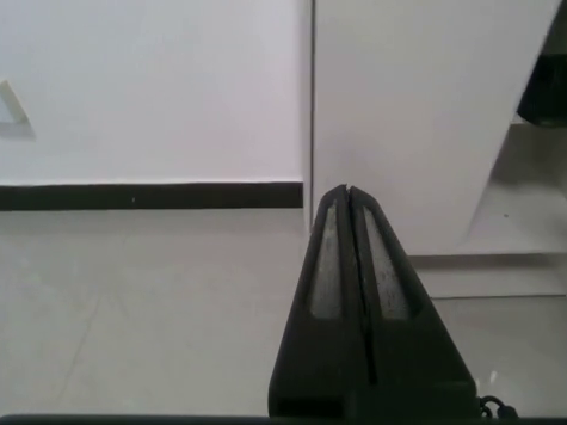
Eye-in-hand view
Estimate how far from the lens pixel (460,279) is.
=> 26.2 in
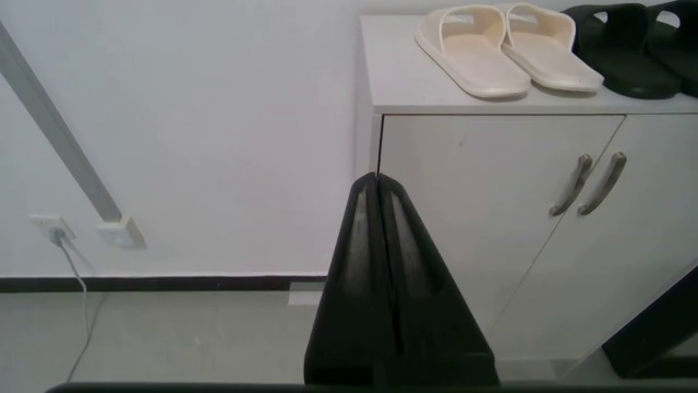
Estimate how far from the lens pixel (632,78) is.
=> 13.3 in
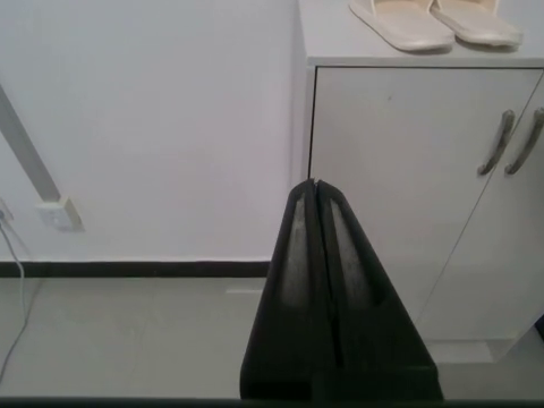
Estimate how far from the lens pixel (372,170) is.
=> 17.3 in
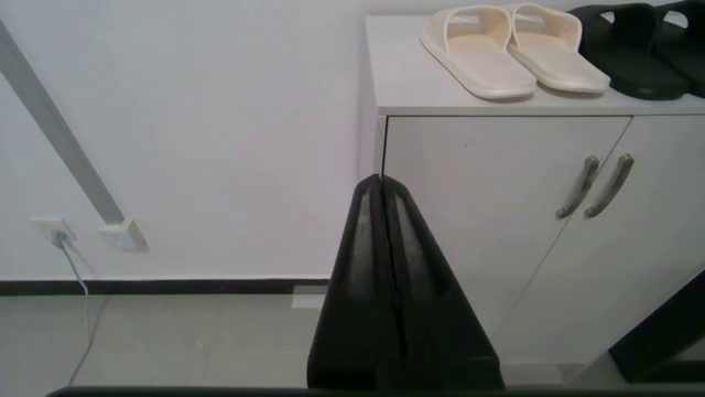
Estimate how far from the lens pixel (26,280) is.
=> 35.4 in
